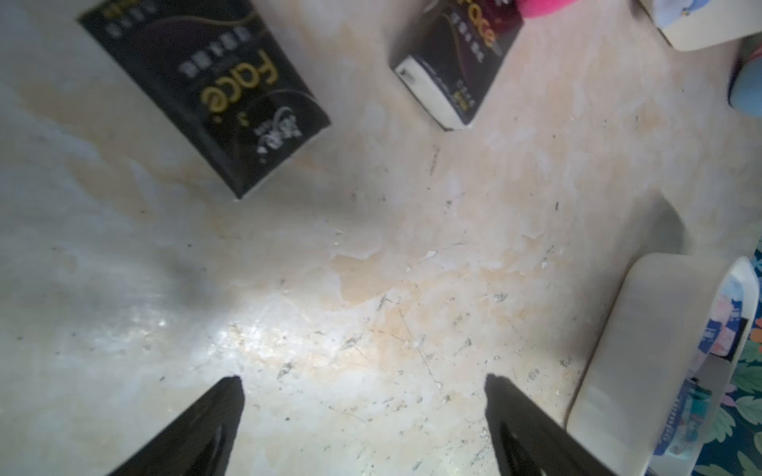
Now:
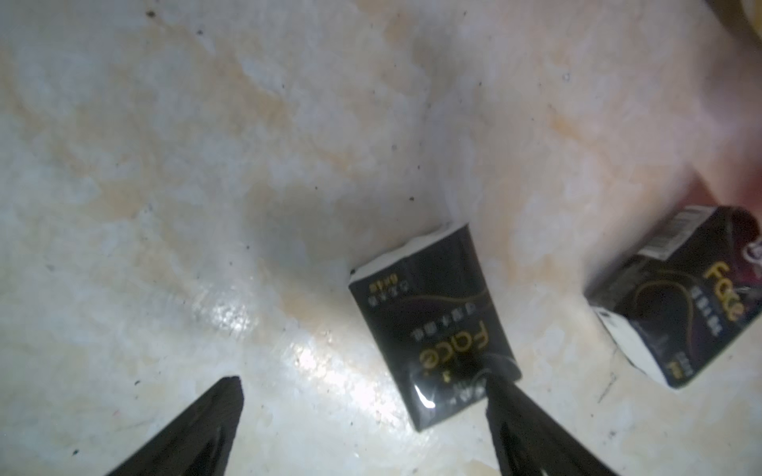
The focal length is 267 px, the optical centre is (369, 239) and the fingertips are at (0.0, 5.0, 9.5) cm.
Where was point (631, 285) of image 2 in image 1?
[415, 33]
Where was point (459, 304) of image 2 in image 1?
[227, 28]
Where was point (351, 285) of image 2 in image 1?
[78, 17]
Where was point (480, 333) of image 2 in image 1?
[264, 64]
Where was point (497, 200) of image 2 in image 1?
out of view
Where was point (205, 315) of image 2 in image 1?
out of view
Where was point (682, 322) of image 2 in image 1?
[452, 49]
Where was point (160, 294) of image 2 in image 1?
out of view
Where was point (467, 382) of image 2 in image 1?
[269, 125]
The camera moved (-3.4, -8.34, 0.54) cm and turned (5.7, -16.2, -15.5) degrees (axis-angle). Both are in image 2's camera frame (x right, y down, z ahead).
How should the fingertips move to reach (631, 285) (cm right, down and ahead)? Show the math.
Match in image 1: (415, 33)
Lens distortion: small
Corrected for the turn = (415, 33) rotated by (-5.7, 16.2, 15.5) degrees = (547, 81)
Shift in y = 81 - 285 = -204 px
Pixels from centre = 81 - 239 = -158 px
Depth = (focal length * move down - pixels from centre * move ahead) / shift = (267 * (-8.34) - (-158) * 0.54) / (-204) = (-2226.78 - (-85.32)) / (-204) = -2141.46 / (-204) = 10.5 cm
Right of the camera = (x - centre x) * depth / focal length = (631 - 369) * 10.5 / 267 = 10.3 cm
Down from the camera = (y - centre y) * depth / focal length = (285 - 239) * 10.5 / 267 = 1.8 cm
Offset = (right, down, depth) - fingertips = (10.3, 1.8, 10.5) - (0.0, 5.0, 9.5) = (10.3, -3.2, 1.0) cm
Would closing now pinch that exact spot? no
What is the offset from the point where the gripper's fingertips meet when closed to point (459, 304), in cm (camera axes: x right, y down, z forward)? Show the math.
Match in image 1: (227, 28)
Lens distortion: small
Corrected for the turn = (227, 28) rotated by (-5.7, 16.2, 15.5) degrees = (366, 64)
Shift in y = 64 - 304 = -240 px
Pixels from centre = 64 - 239 = -175 px
Depth = (focal length * move down - pixels from centre * move ahead) / shift = (267 * (-8.34) - (-175) * 0.54) / (-240) = (-2226.78 - (-94.5)) / (-240) = -2132.28 / (-240) = 8.9 cm
Right of the camera ~ 3.0 cm
Down from the camera ~ 2.0 cm
Offset = (right, down, depth) - fingertips = (3.0, 2.0, 8.9) - (0.0, 5.0, 9.5) = (3.0, -3.0, -0.6) cm
Would closing now pinch that exact spot? no
